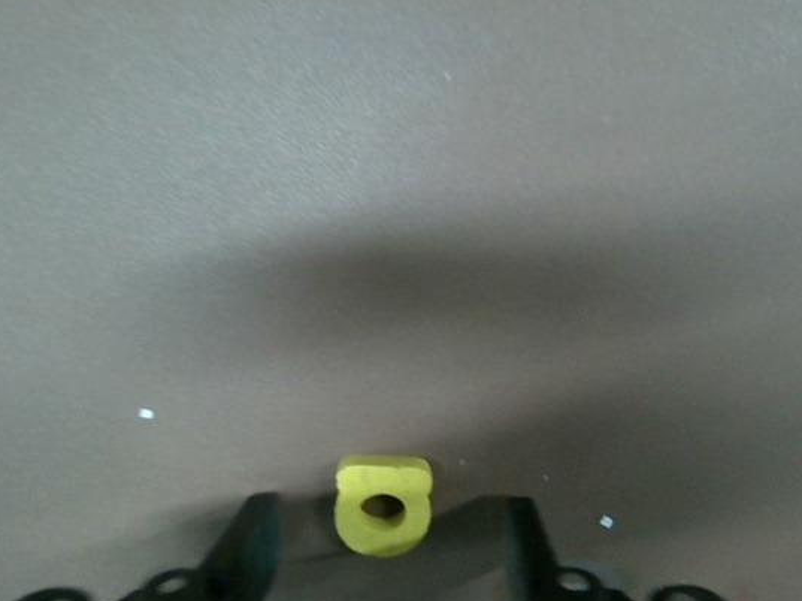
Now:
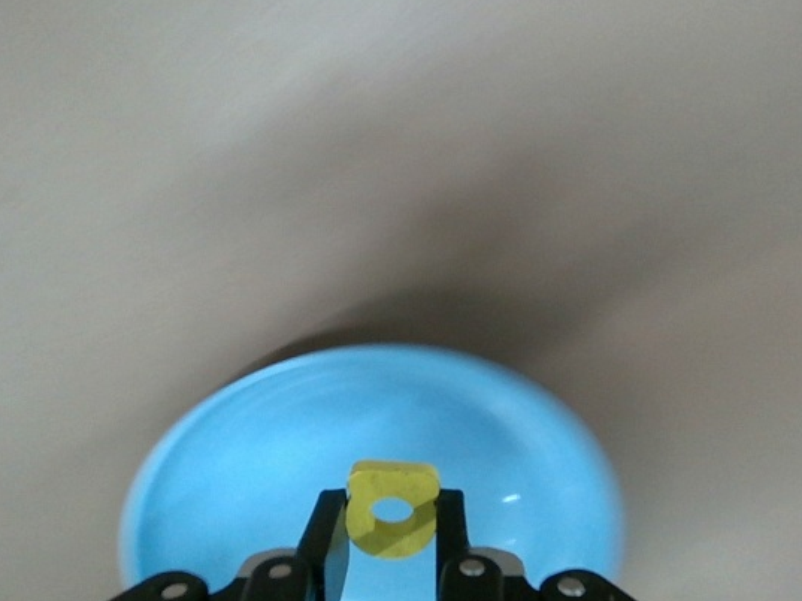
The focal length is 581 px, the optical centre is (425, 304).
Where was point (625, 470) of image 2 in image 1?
out of view
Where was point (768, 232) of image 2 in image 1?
out of view
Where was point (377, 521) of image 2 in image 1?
moved
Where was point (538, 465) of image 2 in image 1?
out of view
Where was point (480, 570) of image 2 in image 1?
on the gripper
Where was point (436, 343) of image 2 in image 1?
out of view
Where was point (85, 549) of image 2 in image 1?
out of view
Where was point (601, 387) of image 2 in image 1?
out of view
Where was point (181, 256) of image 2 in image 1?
out of view
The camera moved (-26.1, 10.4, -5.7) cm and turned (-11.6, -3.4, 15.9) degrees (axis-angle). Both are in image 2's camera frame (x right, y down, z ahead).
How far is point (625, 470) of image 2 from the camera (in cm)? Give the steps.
Match in image 1: out of view, so can't triangulate
Estimated depth ≈ 25.9 cm
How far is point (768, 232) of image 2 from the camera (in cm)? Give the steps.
Match in image 1: out of view, so can't triangulate
Estimated depth ≈ 22.7 cm
